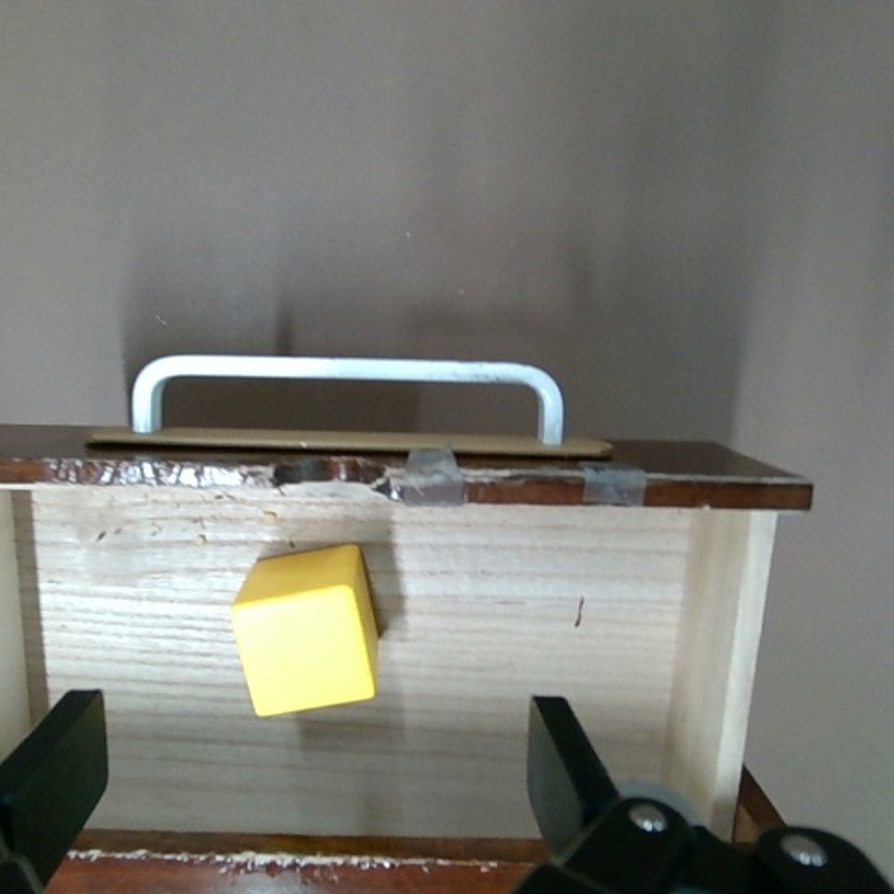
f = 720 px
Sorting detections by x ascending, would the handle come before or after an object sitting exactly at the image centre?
before
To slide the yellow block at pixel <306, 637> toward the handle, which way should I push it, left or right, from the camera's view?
left
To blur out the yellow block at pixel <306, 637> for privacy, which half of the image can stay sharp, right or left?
right
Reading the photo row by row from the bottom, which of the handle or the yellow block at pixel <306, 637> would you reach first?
the yellow block
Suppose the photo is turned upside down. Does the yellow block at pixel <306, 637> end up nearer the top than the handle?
yes
